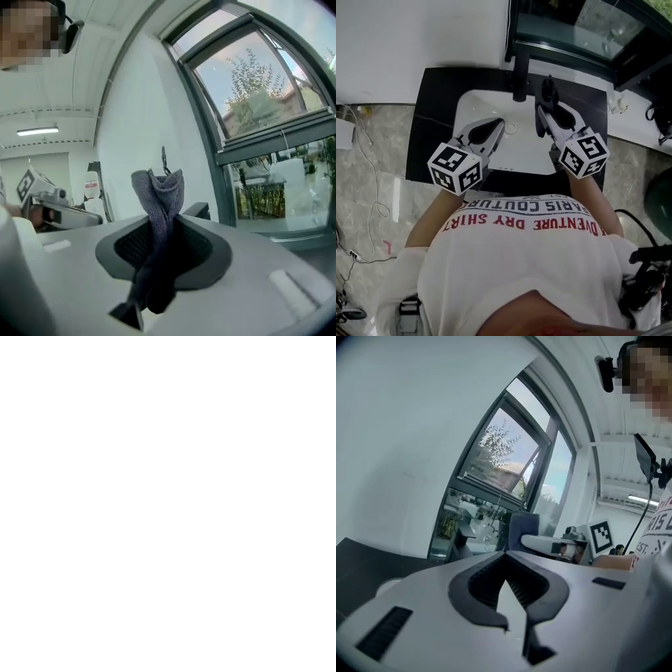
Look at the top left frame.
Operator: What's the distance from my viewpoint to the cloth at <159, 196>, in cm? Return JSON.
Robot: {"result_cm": 9.6}
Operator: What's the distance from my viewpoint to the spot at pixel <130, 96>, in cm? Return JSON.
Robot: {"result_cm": 72.0}
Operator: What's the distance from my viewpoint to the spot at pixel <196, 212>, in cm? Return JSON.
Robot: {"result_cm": 22.5}
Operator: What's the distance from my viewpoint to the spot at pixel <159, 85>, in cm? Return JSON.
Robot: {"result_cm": 43.2}
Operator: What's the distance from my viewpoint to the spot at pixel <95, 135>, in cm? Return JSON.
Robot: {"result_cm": 281.8}
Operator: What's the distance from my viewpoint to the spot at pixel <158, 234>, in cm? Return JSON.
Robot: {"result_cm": 8.8}
